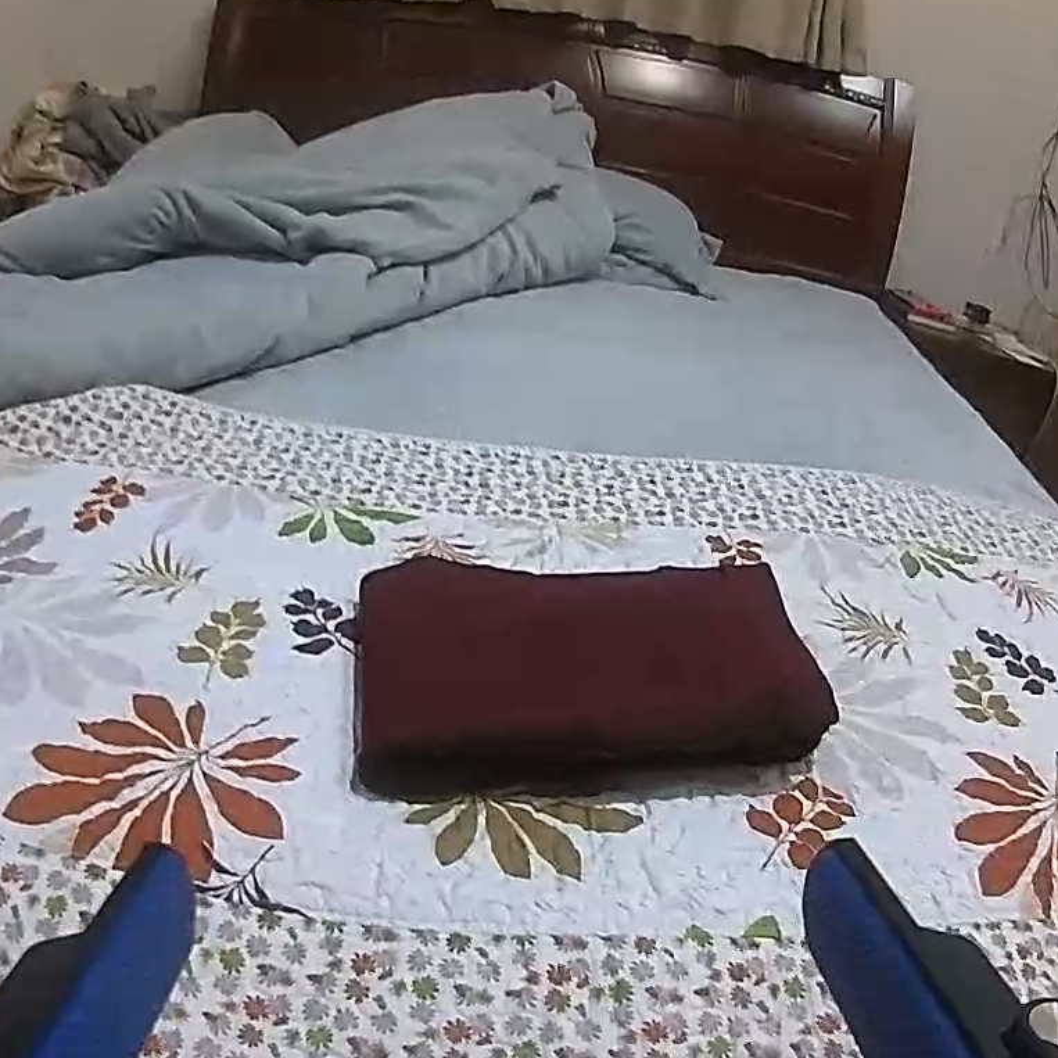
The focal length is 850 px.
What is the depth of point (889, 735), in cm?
58.3
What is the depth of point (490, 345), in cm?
120.8
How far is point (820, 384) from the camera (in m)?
1.242
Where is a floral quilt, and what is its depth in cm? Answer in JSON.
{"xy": [986, 671], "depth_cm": 65.2}
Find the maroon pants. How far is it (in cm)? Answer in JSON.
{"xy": [584, 678], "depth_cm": 56.1}
